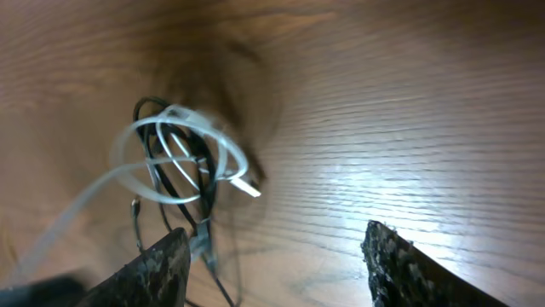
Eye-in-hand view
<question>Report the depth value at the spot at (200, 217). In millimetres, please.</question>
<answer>298 mm</answer>
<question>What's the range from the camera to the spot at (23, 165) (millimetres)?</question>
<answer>524 mm</answer>
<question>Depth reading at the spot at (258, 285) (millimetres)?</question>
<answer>286 mm</answer>
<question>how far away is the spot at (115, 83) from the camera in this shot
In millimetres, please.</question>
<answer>300 mm</answer>
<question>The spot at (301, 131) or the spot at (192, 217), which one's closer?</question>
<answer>the spot at (301, 131)</answer>
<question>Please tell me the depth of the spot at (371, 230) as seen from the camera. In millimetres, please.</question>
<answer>90 mm</answer>
